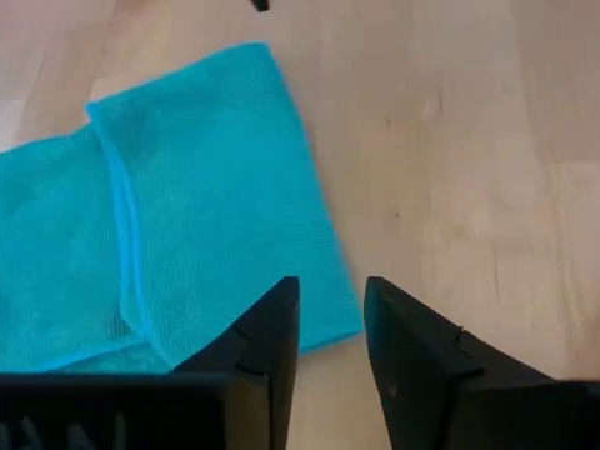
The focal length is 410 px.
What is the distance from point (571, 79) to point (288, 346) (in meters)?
0.182

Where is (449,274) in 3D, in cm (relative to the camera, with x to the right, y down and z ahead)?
(5.9, 2.0, 16.0)

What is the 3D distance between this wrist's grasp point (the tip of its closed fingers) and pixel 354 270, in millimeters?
62

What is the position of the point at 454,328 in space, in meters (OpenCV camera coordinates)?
(0.029, 0.019, 0.075)

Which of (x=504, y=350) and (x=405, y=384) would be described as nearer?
(x=405, y=384)

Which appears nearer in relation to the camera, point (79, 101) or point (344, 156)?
point (344, 156)

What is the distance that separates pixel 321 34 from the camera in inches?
8.65

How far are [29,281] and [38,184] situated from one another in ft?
0.189

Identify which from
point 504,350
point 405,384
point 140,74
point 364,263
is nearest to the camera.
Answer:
point 405,384

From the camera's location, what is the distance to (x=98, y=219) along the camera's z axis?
208 millimetres

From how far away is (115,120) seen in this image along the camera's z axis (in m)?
0.220

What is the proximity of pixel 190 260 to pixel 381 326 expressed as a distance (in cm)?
11.9

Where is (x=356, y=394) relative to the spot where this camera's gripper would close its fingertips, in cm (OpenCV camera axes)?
(1.2, 4.4, 4.3)

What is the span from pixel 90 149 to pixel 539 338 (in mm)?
234

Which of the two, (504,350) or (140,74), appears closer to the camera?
(504,350)

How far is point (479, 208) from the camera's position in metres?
0.167

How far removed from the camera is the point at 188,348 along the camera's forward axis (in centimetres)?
16.9

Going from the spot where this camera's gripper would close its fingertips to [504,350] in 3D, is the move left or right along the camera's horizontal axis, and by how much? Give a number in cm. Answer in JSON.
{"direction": "right", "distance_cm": 6.5}

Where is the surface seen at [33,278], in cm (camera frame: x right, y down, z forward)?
(-13.7, 2.7, 20.5)

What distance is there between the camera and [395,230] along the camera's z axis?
0.172 m

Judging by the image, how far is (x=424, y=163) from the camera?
179 mm

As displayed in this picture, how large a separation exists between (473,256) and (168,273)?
132 mm

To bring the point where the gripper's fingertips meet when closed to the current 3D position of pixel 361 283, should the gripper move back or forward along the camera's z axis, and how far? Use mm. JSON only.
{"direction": "forward", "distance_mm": 58}

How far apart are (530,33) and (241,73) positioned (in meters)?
0.141

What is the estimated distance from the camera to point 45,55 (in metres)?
0.270

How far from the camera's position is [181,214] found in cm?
19.5

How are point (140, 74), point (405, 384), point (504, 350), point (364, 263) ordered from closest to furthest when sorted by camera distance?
1. point (405, 384)
2. point (504, 350)
3. point (364, 263)
4. point (140, 74)
